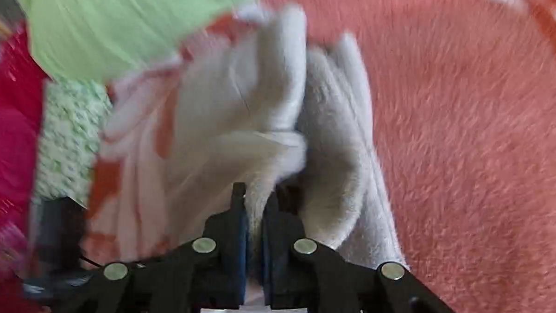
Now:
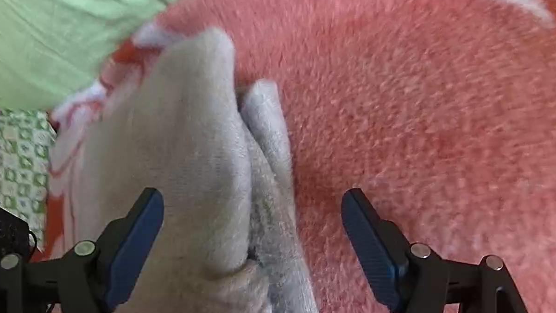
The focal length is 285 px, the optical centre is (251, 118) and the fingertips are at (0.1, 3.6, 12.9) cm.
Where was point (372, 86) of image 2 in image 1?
[420, 45]
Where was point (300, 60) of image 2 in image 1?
[372, 32]
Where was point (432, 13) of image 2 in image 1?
[454, 5]
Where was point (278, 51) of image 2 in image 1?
[357, 25]
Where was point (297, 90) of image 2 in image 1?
[372, 49]
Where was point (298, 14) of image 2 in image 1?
[371, 3]
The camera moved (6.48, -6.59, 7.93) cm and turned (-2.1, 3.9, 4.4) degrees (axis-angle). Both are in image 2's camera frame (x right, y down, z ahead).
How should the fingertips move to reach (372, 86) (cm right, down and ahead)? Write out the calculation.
Same point in image 1: (420, 45)
Lens distortion: too large to triangulate
Depth by eye ≈ 13.6 cm
Right of the camera ≈ 6.2 cm
Down from the camera ≈ -1.7 cm
Offset = (right, down, depth) - fingertips = (6.2, -1.7, 13.6) - (0.1, 3.6, 12.9) = (6.1, -5.3, 0.7) cm
Between the fingers? no
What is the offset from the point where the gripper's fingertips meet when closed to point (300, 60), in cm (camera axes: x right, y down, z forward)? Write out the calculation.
Same point in image 1: (372, 32)
Lens distortion: too large to triangulate
Depth by eye ≈ 18.3 cm
Right of the camera = (x - centre x) * depth / focal length = (300 - 251) * 18.3 / 285 = 3.1 cm
Down from the camera = (y - centre y) * depth / focal length = (60 - 118) * 18.3 / 285 = -3.7 cm
Offset = (right, down, depth) - fingertips = (3.1, -3.7, 18.3) - (0.1, 3.6, 12.9) = (3.0, -7.3, 5.4) cm
Between the fingers? no
